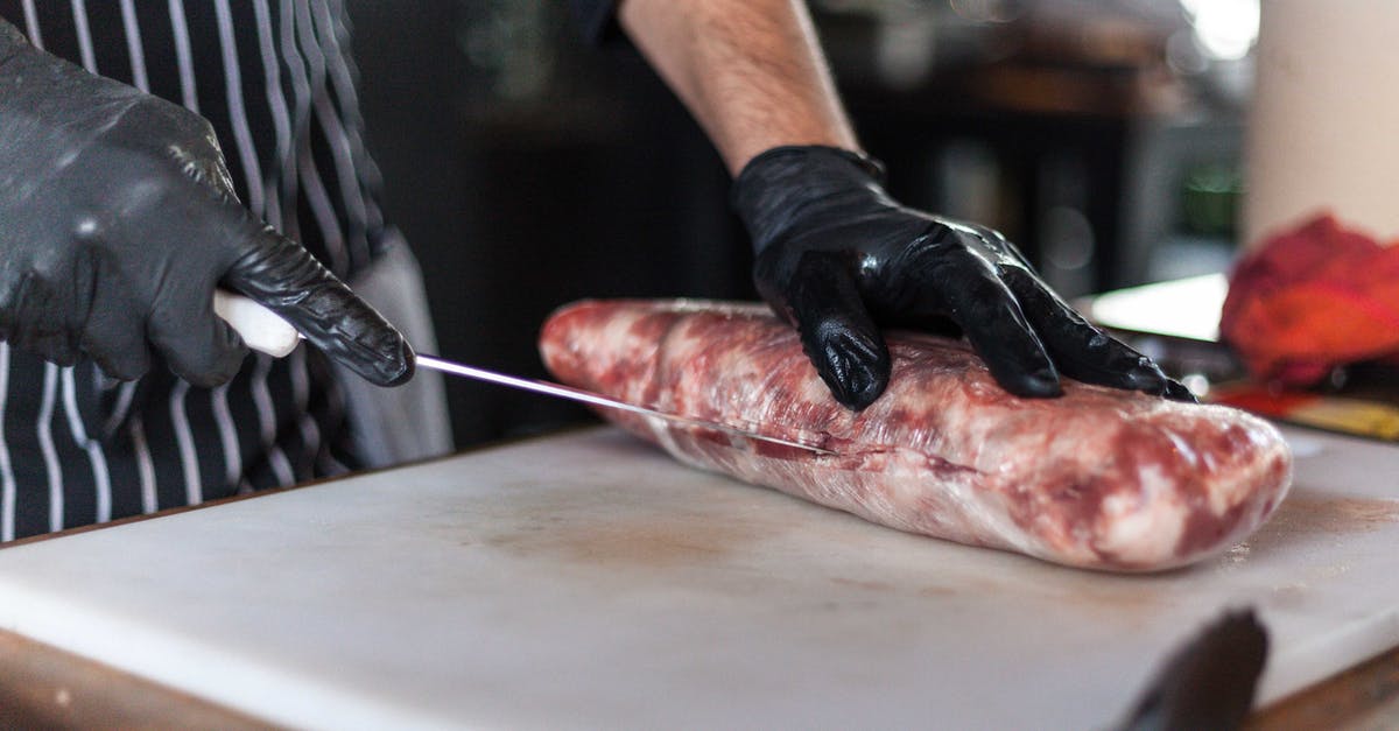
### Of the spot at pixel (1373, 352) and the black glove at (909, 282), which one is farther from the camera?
the spot at pixel (1373, 352)

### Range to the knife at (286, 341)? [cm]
72.7 cm

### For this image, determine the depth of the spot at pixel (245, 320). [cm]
73.6 cm

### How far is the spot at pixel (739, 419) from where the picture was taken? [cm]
82.3 cm

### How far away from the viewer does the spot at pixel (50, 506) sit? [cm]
82.7 cm

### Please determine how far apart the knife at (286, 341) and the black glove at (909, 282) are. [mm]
243 mm

